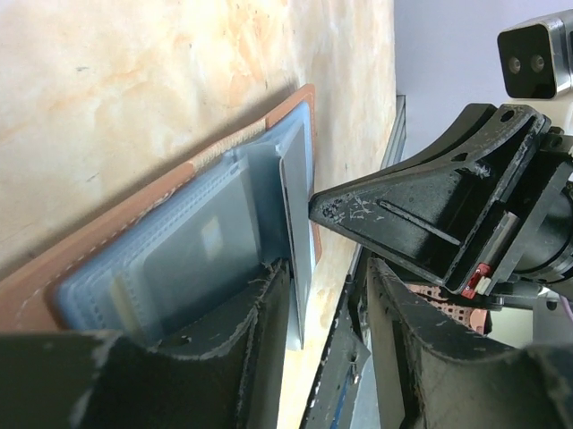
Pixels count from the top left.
How far would I have to move to get from the point at 502,205 to the point at 277,370 in a straight line? [inches] A rough figure will do. Number only. 6
depth of the point at 532,233
[inches] A rough figure will do. Number only. 7
What's the depth of the point at 324,215 in this frame? [inches] A rough figure will do. Number only. 8
Does the camera see the point at 277,370 from a shorter distance than the point at 502,205? Yes.
Depth to the point at 225,293, please. [inches] A rough figure will do. Number only. 5
How far does the camera sit from the point at 350,46? [inches] A rough figure will do. Number only. 11
